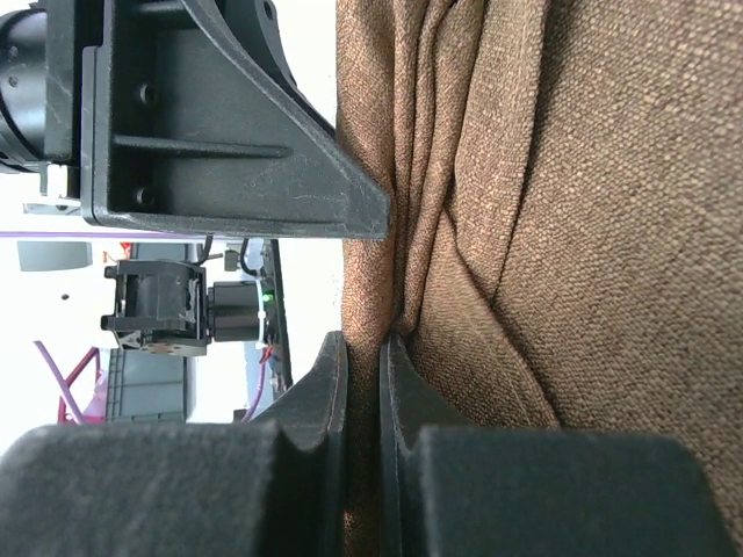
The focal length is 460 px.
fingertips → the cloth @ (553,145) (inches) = 3.2
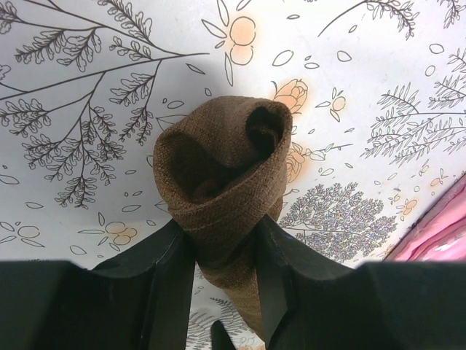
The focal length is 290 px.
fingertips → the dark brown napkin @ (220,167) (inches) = 1.5
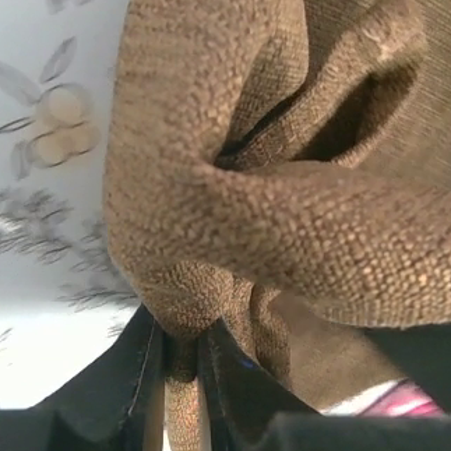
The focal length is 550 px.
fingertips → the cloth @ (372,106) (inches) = 2.9
